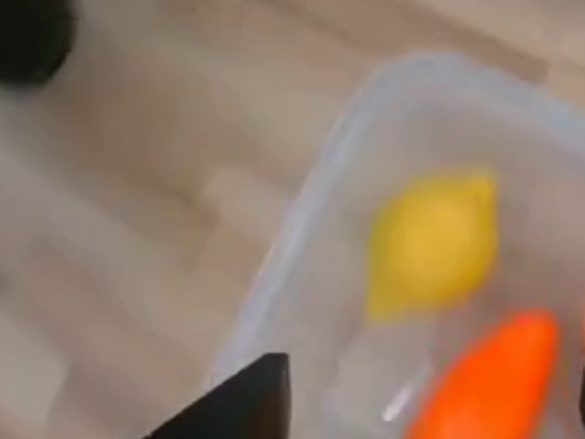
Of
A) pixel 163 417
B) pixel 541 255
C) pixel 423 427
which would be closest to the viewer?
pixel 423 427

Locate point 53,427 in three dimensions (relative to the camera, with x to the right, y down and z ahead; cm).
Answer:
(-11.4, 10.0, 31.6)

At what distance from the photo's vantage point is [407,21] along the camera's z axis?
0.273 meters

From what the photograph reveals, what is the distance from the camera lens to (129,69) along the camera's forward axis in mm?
318

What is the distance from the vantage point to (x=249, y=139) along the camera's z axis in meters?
0.294

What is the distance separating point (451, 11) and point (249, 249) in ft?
0.431

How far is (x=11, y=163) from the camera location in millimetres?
337

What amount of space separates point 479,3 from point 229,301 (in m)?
0.164

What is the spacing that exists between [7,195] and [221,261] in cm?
12.0

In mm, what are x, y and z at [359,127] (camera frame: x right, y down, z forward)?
(29, -39, 276)

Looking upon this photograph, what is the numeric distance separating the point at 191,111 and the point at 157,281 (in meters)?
0.079

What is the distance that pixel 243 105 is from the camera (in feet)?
0.972

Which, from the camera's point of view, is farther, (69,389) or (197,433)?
(69,389)

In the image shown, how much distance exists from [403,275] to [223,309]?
0.316 ft

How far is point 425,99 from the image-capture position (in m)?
0.267

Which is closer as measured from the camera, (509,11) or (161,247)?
(509,11)

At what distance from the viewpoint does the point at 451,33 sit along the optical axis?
26.6cm

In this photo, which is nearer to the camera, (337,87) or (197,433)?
(197,433)

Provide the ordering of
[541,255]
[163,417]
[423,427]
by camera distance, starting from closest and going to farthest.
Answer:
[423,427] < [541,255] < [163,417]

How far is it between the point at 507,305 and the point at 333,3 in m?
0.148

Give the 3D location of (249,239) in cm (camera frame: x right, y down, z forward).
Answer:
(-1.8, 0.9, 28.9)

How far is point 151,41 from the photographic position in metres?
0.315

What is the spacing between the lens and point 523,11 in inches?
10.09
